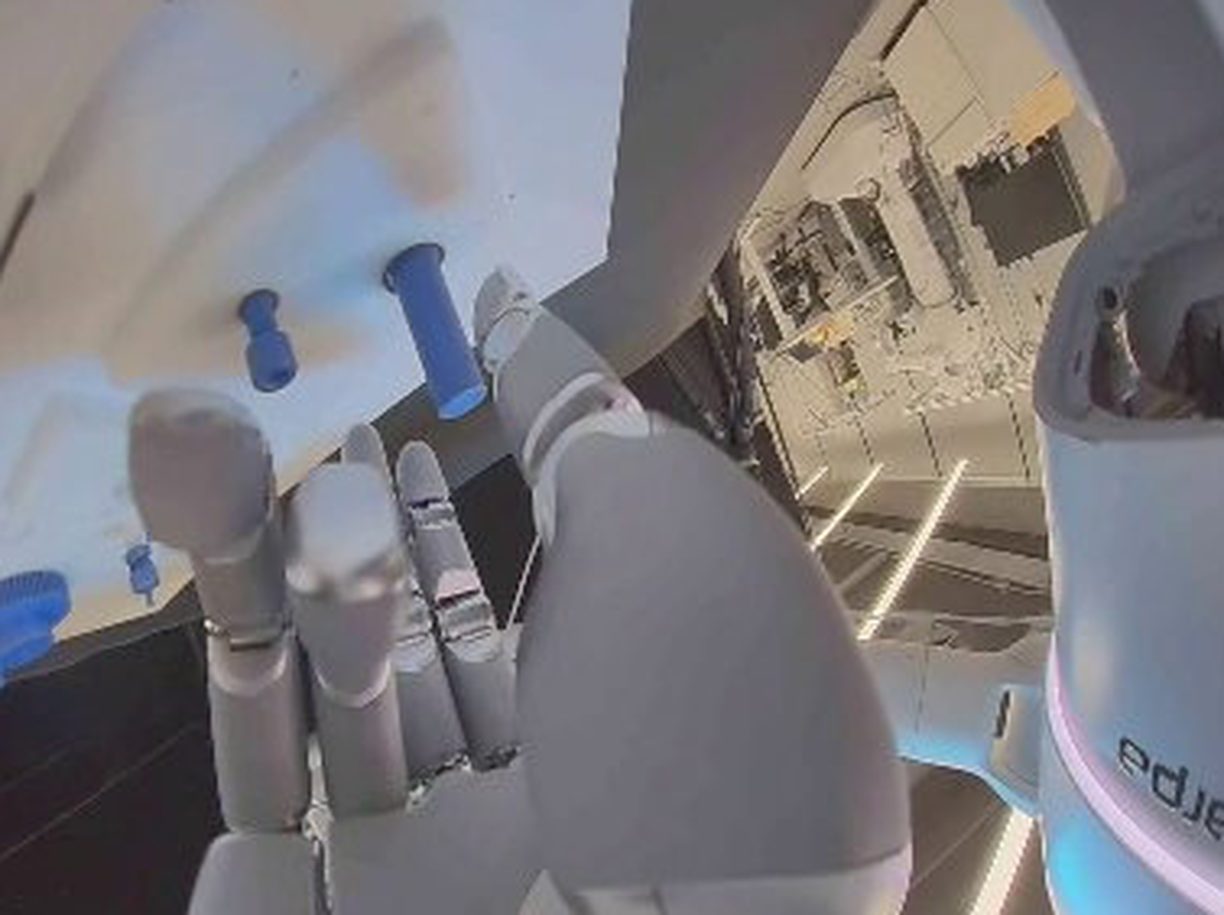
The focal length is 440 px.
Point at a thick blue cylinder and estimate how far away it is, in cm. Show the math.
Location: (413, 277)
Edge pixels: (406, 249), (470, 405)
Size in pixels = sqrt((470 - 406)**2 + (405 - 249)**2) = 169 px
Real size ~ 4.6 cm
Depth = focal length * real size / size in pixels = 440 * 4.6 / 169 = 12.0 cm
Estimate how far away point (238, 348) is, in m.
0.109
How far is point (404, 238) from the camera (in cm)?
12.1
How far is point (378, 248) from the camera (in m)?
0.117
